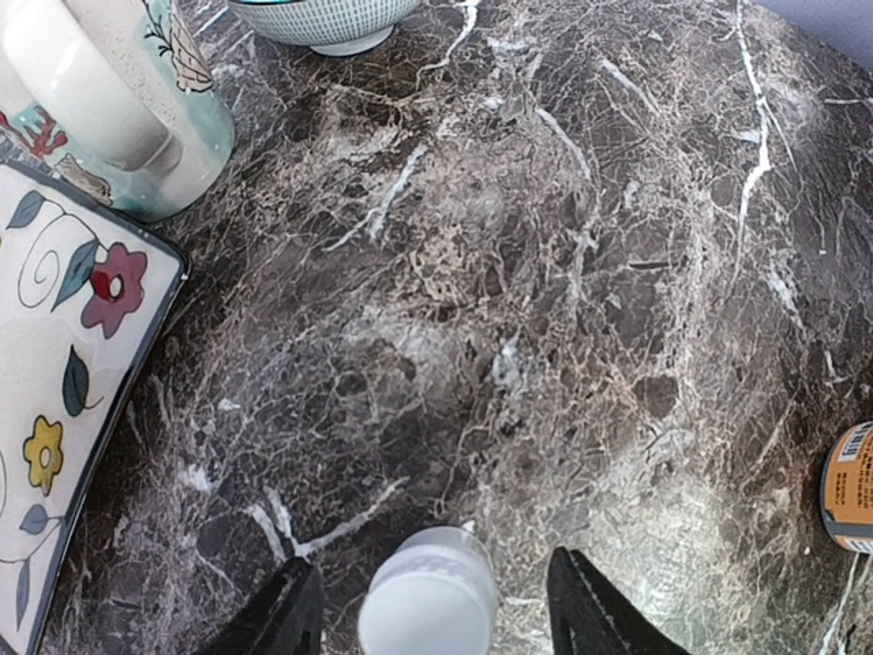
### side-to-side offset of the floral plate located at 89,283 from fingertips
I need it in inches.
6 in left

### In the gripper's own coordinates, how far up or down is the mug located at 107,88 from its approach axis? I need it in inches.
4 in up

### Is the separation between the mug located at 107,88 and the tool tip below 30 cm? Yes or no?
yes

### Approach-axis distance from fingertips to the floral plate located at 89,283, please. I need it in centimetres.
around 10 cm

